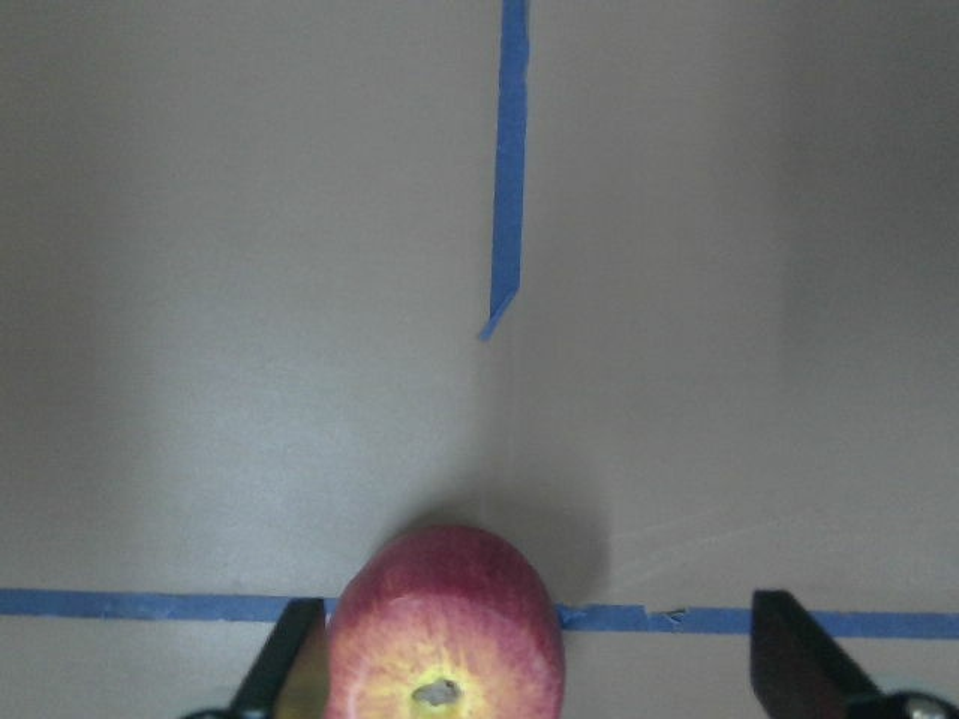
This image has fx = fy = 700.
fingertip line-up move for the red apple at pixel (447,631) - 0.022 metres to the left, 0.022 metres down
